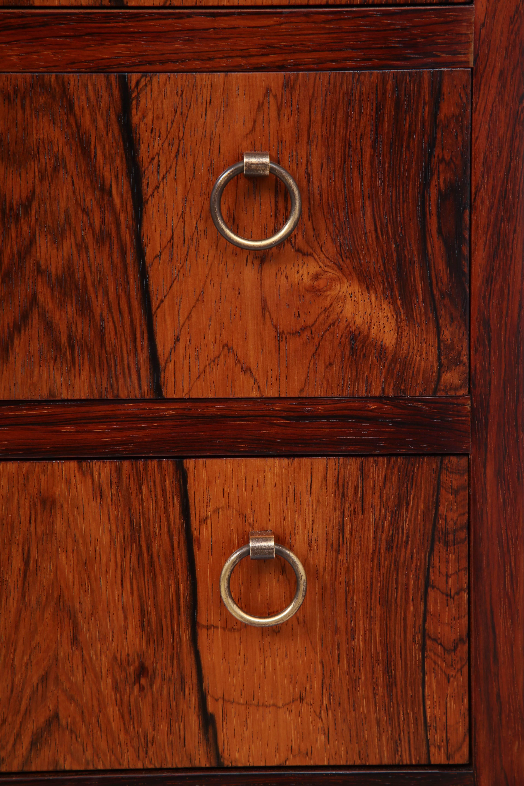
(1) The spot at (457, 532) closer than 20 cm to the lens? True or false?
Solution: False.
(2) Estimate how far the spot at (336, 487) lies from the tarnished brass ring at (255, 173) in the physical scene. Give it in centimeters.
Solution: Around 15.3 cm.
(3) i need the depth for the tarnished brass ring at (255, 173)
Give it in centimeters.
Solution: Around 38.1 cm.
